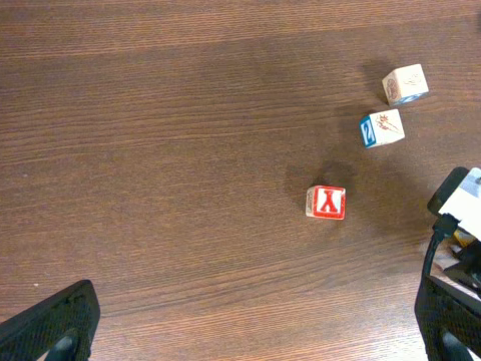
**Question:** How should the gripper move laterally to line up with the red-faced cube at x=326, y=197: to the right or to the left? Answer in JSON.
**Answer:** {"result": "right"}

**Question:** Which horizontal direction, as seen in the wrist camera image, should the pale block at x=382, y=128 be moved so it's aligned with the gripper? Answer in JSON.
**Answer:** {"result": "left"}

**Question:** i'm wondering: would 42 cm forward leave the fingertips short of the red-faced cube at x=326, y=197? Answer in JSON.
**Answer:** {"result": false}

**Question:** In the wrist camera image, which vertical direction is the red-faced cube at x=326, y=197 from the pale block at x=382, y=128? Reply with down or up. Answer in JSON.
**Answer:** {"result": "down"}

